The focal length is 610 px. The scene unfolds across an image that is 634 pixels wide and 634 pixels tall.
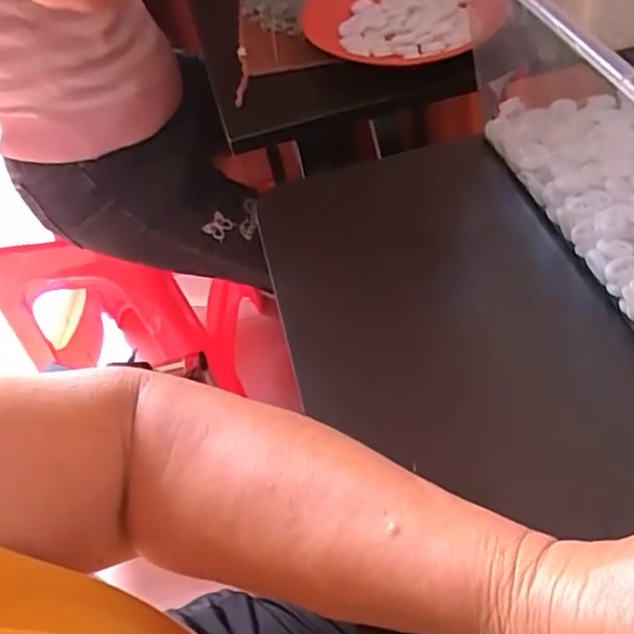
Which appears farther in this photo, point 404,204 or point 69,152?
point 69,152

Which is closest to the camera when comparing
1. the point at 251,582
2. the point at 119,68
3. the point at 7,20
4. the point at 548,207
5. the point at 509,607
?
the point at 509,607

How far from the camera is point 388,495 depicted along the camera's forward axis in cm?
23.0

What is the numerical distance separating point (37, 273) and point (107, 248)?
0.168m

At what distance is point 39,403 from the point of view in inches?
10.39

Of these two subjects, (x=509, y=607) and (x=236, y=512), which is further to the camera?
(x=236, y=512)

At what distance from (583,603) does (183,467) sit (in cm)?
17.0

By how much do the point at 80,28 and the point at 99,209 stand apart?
0.207m

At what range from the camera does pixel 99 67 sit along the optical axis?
2.559 feet

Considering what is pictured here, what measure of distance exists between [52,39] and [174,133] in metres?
0.164

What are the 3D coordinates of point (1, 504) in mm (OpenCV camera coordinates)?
(-116, 70, 234)

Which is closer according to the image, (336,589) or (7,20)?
(336,589)

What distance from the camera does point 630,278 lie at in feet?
1.099

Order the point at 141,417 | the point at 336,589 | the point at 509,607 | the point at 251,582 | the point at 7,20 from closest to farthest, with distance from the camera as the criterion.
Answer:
the point at 509,607
the point at 336,589
the point at 251,582
the point at 141,417
the point at 7,20

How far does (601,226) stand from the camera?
0.366 metres

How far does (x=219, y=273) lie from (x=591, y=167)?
1.965ft

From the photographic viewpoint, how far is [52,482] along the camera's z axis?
9.85 inches

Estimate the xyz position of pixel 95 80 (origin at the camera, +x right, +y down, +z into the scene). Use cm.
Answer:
(-26.0, -27.9, 78.5)

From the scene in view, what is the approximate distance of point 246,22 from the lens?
0.704 meters

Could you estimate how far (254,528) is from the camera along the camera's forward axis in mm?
245

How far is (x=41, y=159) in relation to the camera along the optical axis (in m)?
0.823

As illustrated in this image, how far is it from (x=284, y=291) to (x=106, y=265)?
0.624 metres

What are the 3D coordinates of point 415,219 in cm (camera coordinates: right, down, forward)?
(7.7, -7.5, 47.3)
